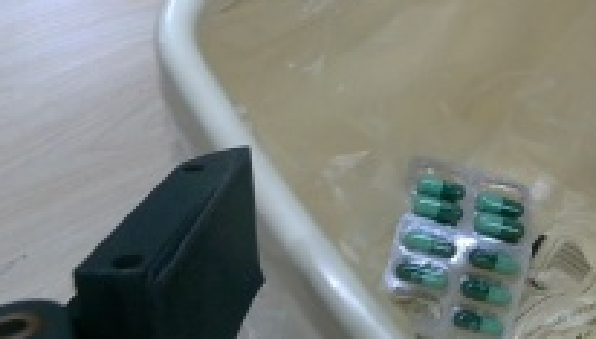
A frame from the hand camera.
Out of the spot at pixel (x=27, y=201) and the spot at pixel (x=360, y=320), which is closer in?

The spot at pixel (x=360, y=320).

In terms of distance to the camera, which is greater: the spot at pixel (x=128, y=262) or the spot at pixel (x=1, y=36)?

The spot at pixel (x=1, y=36).

Which has the larger distance to the camera, the spot at pixel (x=212, y=108) or the spot at pixel (x=522, y=259)?

The spot at pixel (x=522, y=259).

For this image, determine the depth of the spot at pixel (x=134, y=131).

320mm.

